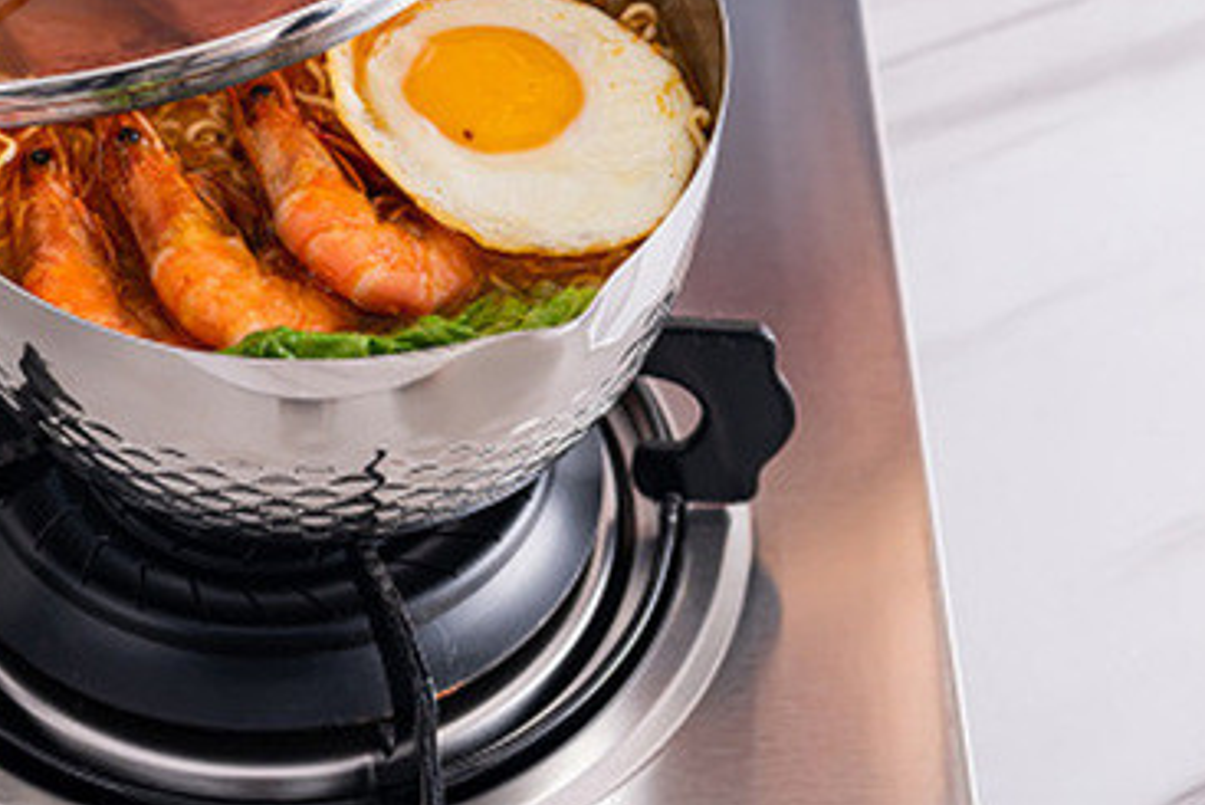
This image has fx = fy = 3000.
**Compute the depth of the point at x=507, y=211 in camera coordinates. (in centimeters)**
66.8 centimeters

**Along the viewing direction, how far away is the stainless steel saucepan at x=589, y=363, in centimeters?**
59.0 centimeters

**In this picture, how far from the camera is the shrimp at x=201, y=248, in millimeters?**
636 millimeters

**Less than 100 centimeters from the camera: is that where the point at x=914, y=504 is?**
Yes

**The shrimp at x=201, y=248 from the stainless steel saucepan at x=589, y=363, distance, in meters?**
0.095 meters

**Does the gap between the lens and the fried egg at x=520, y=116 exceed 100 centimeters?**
No

